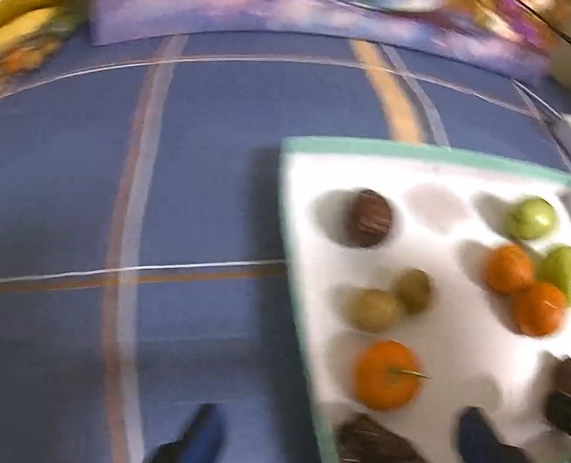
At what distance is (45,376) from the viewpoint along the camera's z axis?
16.0 cm

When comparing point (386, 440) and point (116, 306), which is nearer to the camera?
point (386, 440)

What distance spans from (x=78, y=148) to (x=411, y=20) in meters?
0.375

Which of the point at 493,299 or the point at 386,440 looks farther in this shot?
the point at 493,299

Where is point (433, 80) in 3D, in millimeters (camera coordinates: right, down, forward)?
(156, -178, 359)

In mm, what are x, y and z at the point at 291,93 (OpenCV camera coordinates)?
(2, -121, 300)

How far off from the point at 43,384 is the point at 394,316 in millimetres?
201

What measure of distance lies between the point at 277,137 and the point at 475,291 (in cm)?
17.9

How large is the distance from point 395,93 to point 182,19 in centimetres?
24.3

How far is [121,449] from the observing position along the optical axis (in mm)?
146

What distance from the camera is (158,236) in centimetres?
21.5

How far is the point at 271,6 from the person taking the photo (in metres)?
0.350

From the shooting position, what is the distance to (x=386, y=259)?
0.220 meters

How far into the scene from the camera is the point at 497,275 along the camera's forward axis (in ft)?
0.691

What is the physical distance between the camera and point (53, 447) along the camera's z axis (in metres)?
0.139

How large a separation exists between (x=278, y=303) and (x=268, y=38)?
302 millimetres

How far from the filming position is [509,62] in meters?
0.403

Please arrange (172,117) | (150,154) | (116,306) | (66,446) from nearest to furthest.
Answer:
(66,446)
(116,306)
(150,154)
(172,117)

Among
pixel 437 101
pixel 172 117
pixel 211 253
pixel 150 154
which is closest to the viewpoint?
pixel 211 253

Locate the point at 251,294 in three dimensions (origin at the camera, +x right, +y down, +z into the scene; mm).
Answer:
(-19, 35, 201)

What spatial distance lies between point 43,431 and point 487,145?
40.8 cm

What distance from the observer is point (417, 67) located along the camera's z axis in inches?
14.53

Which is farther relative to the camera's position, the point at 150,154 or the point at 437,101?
the point at 437,101
